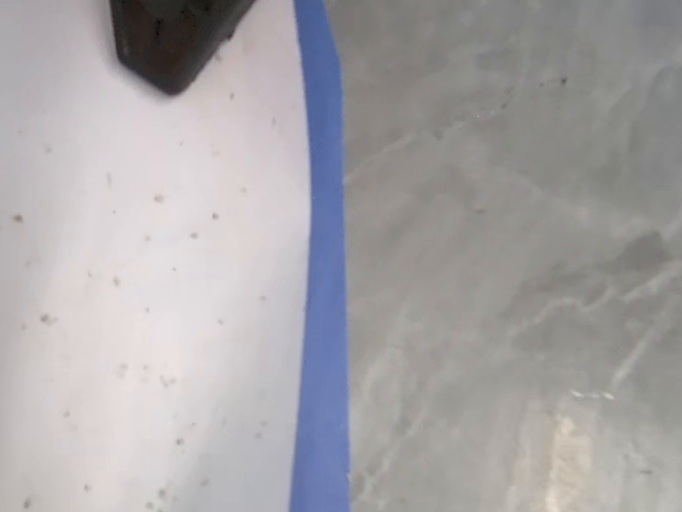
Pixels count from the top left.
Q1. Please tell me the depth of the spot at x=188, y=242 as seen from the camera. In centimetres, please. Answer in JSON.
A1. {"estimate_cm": 12.0}

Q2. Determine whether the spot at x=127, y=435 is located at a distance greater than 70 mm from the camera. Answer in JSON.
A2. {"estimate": true}

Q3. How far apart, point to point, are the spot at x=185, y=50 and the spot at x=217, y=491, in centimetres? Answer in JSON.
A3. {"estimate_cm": 7.4}

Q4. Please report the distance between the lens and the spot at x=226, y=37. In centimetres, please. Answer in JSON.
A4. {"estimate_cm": 12.4}

